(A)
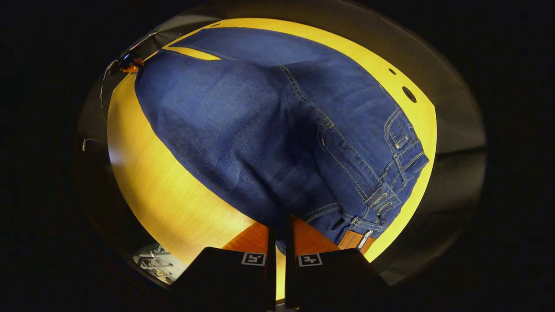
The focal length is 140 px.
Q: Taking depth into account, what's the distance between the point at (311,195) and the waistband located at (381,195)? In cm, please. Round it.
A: 10
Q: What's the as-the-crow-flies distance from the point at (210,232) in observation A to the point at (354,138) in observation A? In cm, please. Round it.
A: 21
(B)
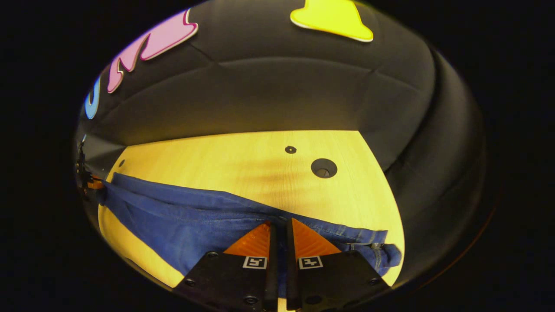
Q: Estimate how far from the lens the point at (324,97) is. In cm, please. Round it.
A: 26
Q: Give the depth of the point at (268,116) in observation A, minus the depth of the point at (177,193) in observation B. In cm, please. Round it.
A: -6
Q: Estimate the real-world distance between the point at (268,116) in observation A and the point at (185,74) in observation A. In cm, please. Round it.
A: 15
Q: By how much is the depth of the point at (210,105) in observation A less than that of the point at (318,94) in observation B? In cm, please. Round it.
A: 12
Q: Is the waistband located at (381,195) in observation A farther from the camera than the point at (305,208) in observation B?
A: no
